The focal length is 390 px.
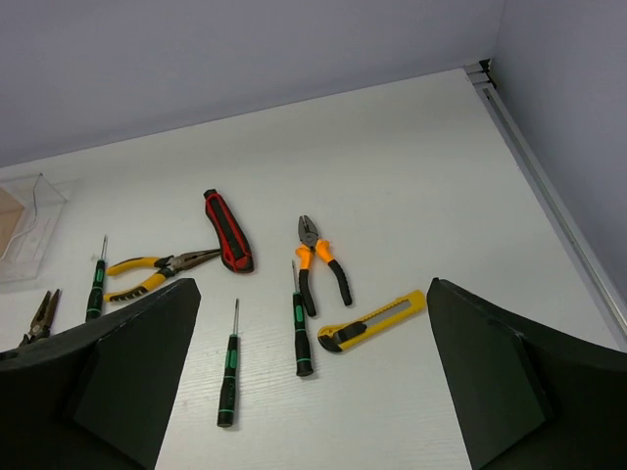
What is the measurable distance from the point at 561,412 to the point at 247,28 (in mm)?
631

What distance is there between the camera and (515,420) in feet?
0.27

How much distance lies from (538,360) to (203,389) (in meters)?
0.41

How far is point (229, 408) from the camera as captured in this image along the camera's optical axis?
0.40 meters

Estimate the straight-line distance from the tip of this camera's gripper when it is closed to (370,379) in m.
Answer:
0.29

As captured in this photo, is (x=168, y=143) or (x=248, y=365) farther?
(x=168, y=143)

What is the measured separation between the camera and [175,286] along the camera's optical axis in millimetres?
131

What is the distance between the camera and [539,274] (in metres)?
0.42

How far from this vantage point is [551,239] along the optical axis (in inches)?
17.52

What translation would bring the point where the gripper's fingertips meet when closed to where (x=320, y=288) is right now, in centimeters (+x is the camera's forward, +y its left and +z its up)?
(31.7, -1.3, -4.5)

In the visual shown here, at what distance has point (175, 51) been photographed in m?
0.60

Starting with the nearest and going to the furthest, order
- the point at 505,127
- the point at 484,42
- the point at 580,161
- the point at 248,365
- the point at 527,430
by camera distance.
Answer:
the point at 527,430 → the point at 248,365 → the point at 580,161 → the point at 505,127 → the point at 484,42

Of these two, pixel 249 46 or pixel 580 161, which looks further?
pixel 249 46

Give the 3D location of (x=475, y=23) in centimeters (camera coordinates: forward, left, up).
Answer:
(60.5, -26.3, 33.2)

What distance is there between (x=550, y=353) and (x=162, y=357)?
10.2 cm

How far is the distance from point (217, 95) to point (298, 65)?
14.9 cm

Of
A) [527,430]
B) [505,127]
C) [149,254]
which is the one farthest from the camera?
[505,127]

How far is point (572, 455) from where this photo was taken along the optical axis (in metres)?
0.07

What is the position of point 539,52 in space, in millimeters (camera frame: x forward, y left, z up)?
(513, -309, 244)

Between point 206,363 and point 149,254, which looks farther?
point 149,254

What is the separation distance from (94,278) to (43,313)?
8.0 centimetres

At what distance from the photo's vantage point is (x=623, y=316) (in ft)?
1.32

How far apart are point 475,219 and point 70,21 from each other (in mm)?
625

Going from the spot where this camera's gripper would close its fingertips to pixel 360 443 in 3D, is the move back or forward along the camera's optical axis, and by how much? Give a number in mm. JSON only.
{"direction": "forward", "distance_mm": 217}

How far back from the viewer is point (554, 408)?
0.07 meters

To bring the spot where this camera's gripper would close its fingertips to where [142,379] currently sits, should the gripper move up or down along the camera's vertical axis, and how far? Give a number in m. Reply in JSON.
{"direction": "down", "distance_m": 0.019}

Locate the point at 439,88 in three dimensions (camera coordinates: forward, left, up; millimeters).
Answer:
(629, -212, 238)
